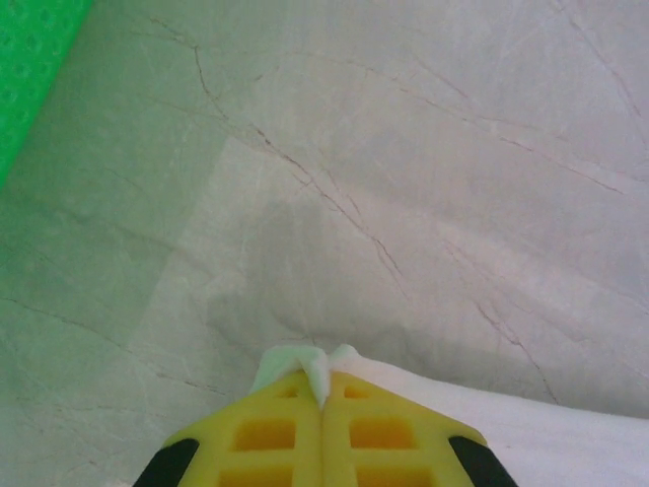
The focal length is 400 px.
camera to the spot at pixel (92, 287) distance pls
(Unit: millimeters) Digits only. 133
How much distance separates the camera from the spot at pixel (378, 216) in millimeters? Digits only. 141
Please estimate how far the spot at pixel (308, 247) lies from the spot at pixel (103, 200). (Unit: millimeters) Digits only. 71
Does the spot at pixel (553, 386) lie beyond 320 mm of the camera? no
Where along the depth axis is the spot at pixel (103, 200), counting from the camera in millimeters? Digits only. 133
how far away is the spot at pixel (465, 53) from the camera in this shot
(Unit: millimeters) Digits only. 142
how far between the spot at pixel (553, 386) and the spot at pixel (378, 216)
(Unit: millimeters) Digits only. 93
